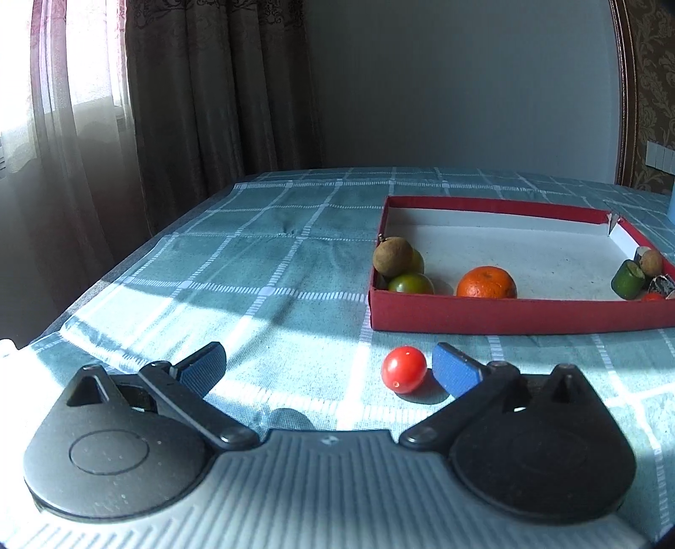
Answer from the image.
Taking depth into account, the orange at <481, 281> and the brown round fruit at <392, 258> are 6.5 centimeters apart.
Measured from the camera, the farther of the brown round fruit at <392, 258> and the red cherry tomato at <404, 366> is the brown round fruit.
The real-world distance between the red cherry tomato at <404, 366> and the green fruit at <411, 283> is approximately 6.4 centimeters.
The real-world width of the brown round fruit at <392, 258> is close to 2.9 centimeters.
